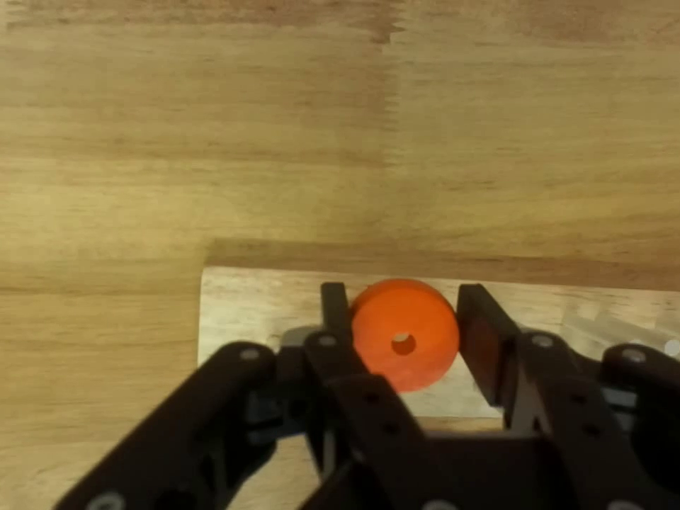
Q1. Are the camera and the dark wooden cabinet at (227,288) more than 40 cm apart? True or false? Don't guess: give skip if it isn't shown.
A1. skip

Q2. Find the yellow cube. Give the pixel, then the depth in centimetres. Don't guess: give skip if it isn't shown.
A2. skip

Q3. Is it more than 37 cm from the camera to the long rectangular light-wood board at (252,300)? True or false? Don't guess: give skip if it isn't shown.
A3. False.

